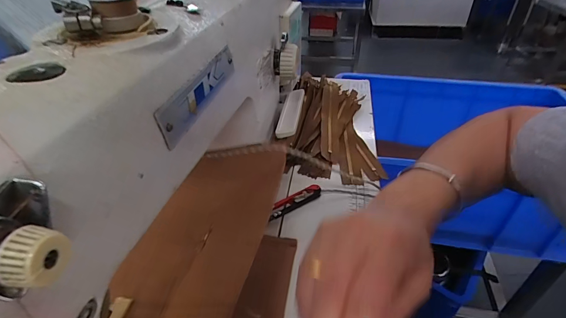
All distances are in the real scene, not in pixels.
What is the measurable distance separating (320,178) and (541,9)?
231.4 centimetres

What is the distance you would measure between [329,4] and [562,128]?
224.8 centimetres

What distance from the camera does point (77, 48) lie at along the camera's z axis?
162mm

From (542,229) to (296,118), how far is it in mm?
517

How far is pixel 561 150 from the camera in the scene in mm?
278

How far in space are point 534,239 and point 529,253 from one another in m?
0.033

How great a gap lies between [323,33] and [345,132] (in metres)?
2.390

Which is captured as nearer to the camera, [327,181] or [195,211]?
[195,211]

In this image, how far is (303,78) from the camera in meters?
0.555

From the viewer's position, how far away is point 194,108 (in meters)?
0.198

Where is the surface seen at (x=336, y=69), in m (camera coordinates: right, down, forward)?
(0.384, -0.639, 2.329)

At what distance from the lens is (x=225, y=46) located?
0.789ft

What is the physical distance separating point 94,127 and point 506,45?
2731 millimetres

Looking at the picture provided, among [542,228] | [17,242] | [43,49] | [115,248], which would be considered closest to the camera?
[17,242]

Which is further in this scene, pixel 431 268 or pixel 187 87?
pixel 431 268

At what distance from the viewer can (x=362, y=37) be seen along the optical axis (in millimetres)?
2566

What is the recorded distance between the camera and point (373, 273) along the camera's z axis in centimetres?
19.0

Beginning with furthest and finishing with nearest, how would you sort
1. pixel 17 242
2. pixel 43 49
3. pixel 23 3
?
pixel 23 3 → pixel 43 49 → pixel 17 242

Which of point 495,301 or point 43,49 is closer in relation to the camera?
point 43,49

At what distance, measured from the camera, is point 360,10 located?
221.6cm

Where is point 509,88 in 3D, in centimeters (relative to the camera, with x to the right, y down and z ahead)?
(51.4, -16.0, 73.9)

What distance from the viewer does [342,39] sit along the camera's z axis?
2.710 metres

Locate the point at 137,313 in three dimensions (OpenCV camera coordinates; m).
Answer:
(-0.125, 0.132, 0.279)
